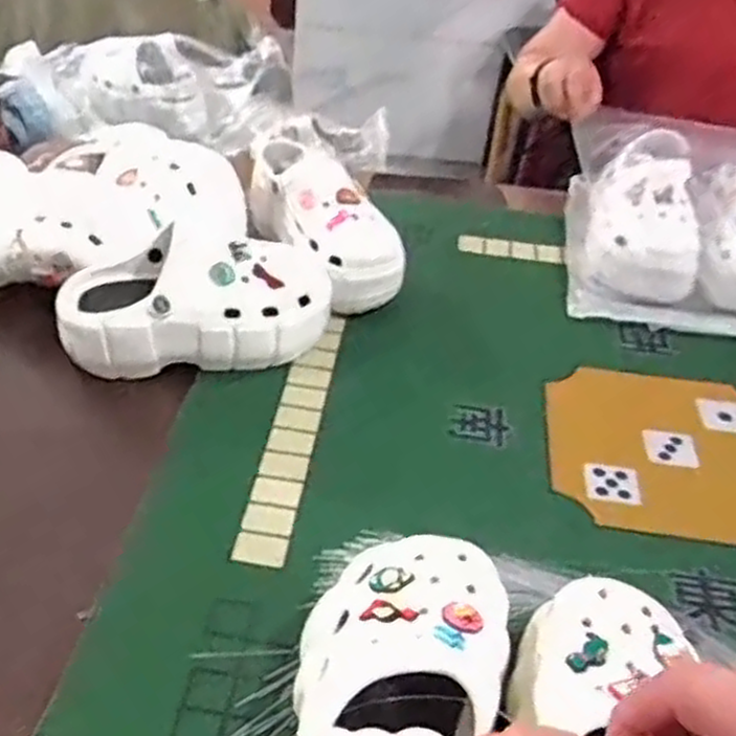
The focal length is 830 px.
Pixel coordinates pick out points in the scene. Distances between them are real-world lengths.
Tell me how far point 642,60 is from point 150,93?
0.736 metres

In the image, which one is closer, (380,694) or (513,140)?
(380,694)

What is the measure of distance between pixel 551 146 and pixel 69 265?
0.815m

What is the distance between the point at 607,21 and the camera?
1325 mm

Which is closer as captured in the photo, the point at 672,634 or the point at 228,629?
the point at 672,634

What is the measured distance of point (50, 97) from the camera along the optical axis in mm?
1298

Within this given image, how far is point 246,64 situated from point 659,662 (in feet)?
3.842

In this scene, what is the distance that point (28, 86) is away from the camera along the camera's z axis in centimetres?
127.0

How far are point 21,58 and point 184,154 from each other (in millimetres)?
551

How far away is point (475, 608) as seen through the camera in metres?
0.484

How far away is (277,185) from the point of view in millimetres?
889

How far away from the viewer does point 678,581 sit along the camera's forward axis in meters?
0.618

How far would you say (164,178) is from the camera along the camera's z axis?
860 millimetres

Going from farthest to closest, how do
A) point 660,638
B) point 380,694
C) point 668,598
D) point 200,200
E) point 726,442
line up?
1. point 200,200
2. point 726,442
3. point 668,598
4. point 660,638
5. point 380,694

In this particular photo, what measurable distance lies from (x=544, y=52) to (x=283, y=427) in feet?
2.746

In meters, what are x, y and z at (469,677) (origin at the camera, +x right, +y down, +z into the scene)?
(0.053, 0.163, 0.423)

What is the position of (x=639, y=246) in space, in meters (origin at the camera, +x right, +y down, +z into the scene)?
(0.288, -0.127, 0.910)

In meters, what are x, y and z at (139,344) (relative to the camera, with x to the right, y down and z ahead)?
(-0.203, -0.020, 0.736)

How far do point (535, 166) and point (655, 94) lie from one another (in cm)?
20.1

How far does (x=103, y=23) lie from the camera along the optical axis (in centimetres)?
151.7

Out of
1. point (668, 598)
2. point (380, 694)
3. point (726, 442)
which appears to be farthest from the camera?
point (726, 442)

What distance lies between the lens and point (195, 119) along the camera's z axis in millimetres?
1266

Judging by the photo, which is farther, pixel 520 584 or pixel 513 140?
pixel 513 140
